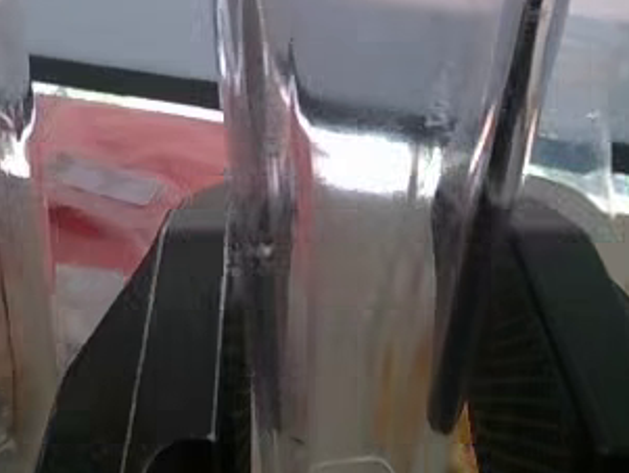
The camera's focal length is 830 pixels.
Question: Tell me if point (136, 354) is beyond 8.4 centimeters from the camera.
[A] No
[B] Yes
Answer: [A] No

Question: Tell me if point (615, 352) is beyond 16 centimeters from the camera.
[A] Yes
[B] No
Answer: [B] No

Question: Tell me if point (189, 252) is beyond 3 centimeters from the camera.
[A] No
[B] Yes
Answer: [B] Yes

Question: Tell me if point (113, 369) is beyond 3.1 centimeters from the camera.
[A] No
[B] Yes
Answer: [B] Yes

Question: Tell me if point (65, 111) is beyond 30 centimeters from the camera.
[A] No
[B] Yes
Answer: [B] Yes

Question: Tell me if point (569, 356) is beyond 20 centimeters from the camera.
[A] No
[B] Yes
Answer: [A] No

